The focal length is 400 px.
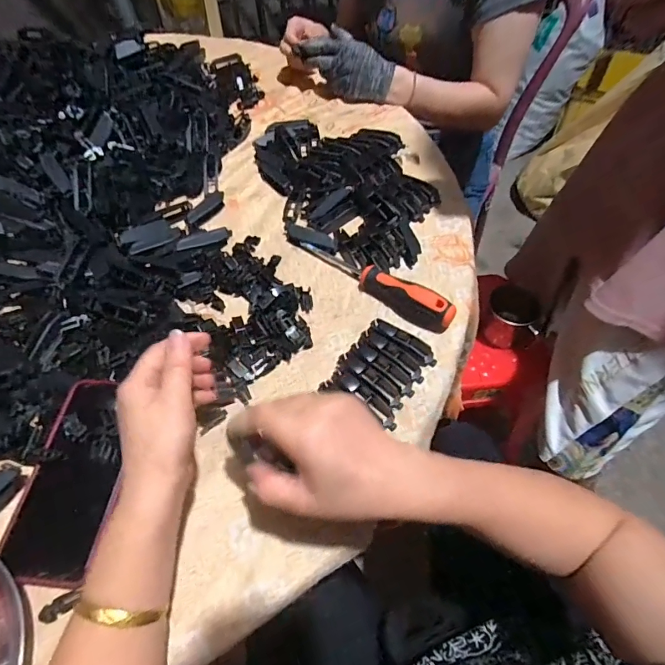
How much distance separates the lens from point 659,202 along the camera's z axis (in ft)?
1.378

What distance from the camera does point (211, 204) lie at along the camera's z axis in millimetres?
550

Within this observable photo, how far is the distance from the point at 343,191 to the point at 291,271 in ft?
0.451

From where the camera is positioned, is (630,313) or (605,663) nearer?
(605,663)

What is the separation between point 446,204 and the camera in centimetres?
53.8

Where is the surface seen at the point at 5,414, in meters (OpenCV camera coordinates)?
(-0.299, 0.075, 0.368)

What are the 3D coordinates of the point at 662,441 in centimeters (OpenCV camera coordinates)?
(89.2, 29.4, 108.6)

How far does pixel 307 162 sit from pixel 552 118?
1366 millimetres

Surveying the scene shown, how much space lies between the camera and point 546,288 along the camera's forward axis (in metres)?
0.710

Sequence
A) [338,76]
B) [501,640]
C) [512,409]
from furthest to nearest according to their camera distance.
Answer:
1. [512,409]
2. [338,76]
3. [501,640]

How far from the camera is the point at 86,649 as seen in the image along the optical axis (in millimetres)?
234

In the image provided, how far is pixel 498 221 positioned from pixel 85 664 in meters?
1.672

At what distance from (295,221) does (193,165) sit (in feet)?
0.551

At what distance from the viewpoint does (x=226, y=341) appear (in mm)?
412

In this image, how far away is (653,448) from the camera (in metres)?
1.082

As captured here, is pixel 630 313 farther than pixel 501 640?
Yes

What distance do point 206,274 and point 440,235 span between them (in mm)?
290

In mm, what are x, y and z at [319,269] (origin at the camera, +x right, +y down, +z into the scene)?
(-15, -75, 484)

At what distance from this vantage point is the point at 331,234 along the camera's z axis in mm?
503

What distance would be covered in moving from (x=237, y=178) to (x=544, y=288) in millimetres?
550

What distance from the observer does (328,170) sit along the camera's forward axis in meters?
0.554

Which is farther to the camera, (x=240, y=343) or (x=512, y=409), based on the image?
(x=512, y=409)

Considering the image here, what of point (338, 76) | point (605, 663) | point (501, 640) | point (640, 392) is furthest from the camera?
point (338, 76)
